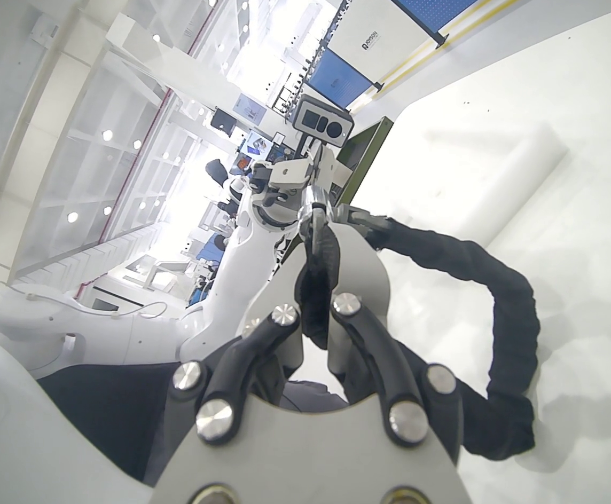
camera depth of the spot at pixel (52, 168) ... 4.064 meters.
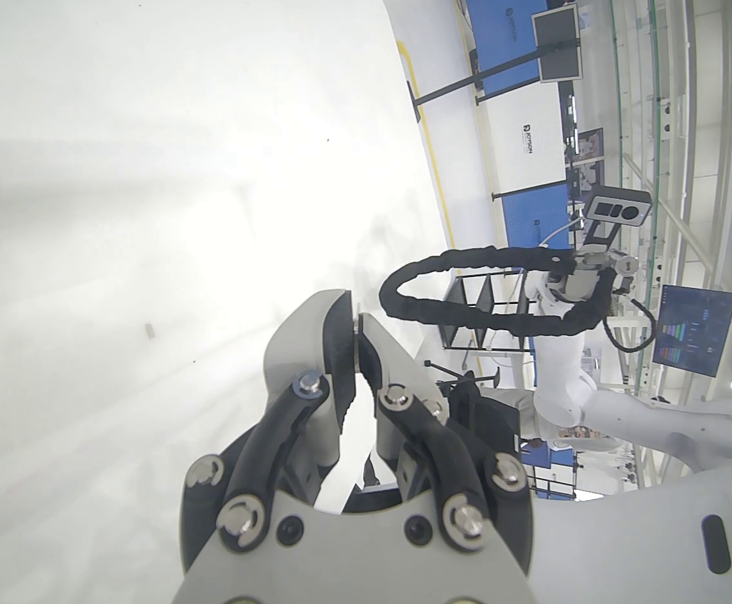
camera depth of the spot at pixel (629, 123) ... 4.203 meters.
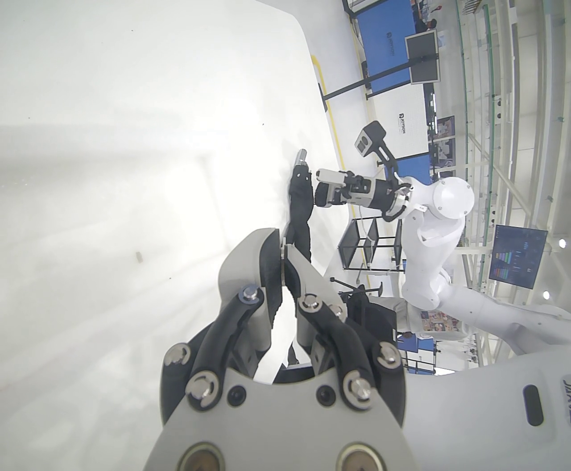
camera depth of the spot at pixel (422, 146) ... 3.715 meters.
